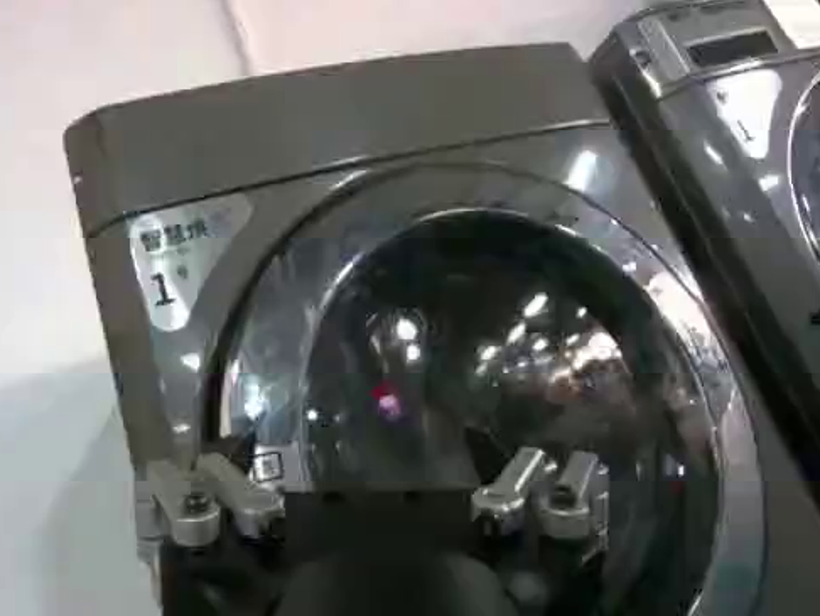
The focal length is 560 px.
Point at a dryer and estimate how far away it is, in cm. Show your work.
Location: (520, 395)
Endpoints: (125, 423), (710, 317)
Span in the image = sqrt((710 - 125)^2 + (423 - 317)^2) = 595 px
Physical span ≈ 57.6 cm
Depth = focal length * physical span / span in the image = 560 * 57.6 / 595 = 54.2 cm
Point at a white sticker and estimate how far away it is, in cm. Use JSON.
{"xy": [179, 237], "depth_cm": 52.3}
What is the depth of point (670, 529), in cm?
52.2
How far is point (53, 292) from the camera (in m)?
1.25
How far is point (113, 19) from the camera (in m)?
1.52
